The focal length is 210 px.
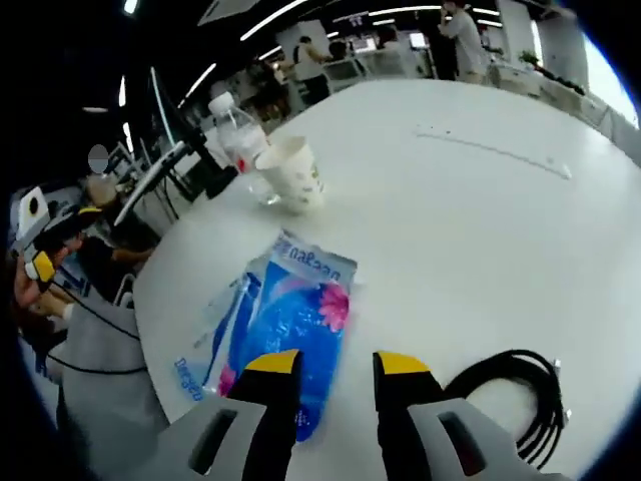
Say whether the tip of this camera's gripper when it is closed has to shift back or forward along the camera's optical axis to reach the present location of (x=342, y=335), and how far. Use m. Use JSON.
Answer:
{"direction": "forward", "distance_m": 0.022}

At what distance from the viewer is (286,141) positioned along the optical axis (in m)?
0.23

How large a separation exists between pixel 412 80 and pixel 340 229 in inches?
32.31

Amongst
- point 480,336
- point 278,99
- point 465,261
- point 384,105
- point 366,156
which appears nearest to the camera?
point 480,336

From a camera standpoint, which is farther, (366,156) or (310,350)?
(366,156)

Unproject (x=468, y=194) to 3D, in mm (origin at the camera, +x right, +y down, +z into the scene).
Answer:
(155, -63, 200)

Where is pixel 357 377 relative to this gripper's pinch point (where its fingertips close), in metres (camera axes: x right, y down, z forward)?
(0.008, 0.038, 0.008)

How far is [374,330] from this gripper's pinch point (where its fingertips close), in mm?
35

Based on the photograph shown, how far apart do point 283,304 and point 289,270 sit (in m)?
0.03

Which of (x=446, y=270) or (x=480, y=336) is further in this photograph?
(x=446, y=270)

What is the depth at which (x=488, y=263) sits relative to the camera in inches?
5.89

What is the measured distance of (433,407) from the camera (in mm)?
52

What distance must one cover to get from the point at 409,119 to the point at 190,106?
14.557 ft

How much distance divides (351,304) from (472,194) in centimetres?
18.1

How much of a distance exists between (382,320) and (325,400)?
76mm

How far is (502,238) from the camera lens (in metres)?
0.16

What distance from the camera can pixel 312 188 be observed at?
0.780ft

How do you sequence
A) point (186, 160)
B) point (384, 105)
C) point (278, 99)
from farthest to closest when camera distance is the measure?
point (278, 99) → point (186, 160) → point (384, 105)

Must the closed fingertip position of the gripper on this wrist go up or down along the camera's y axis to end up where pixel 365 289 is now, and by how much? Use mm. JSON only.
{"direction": "up", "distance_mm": 22}

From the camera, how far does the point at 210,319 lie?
0.21m

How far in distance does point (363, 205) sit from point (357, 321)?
133mm

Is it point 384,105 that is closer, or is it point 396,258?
point 396,258

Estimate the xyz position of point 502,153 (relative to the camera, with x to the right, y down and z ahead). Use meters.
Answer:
(0.261, -0.148, 0.220)

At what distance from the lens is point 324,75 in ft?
6.74

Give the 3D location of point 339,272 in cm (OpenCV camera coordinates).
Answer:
(0.6, 1.7, 17.1)

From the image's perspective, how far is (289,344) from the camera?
5.75 inches

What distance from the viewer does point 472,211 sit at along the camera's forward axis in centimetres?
18.5
